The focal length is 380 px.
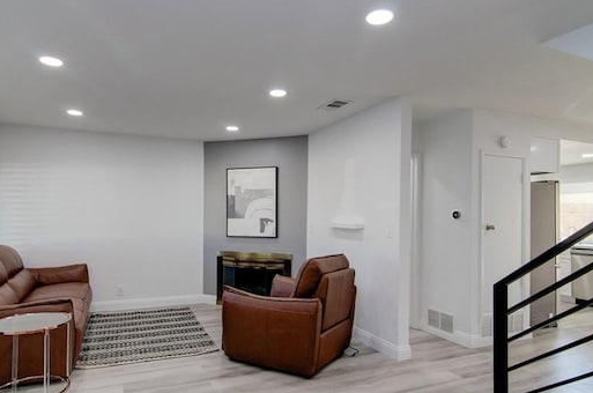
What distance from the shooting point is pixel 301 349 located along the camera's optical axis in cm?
304

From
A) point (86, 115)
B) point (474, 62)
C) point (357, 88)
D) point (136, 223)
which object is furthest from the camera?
point (136, 223)

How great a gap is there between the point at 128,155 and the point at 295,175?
7.67 feet

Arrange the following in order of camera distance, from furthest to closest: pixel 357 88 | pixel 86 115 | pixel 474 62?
pixel 86 115
pixel 357 88
pixel 474 62

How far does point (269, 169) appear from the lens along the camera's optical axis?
546 centimetres

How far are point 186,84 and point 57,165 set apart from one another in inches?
109

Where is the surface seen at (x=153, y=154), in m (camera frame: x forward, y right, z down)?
(5.38, -2.05, -0.60)

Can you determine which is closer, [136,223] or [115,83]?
[115,83]

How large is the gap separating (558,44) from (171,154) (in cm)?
454

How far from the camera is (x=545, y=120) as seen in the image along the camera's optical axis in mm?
4539

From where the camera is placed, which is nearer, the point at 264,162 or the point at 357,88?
the point at 357,88

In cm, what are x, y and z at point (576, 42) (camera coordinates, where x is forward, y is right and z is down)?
(250, 169, -93)

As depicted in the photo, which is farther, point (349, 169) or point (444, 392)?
point (349, 169)

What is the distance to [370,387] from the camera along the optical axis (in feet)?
9.66

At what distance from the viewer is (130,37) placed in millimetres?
2355

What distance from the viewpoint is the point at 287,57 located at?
2701 millimetres

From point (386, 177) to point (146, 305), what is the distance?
3726 millimetres

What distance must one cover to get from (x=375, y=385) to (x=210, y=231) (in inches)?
133

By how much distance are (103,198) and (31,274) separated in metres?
1.29

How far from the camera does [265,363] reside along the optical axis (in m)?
3.18

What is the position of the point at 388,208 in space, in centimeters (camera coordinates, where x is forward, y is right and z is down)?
(372, 87, 12)

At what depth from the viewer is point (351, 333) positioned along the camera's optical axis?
389 cm

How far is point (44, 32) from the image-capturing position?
2266 millimetres
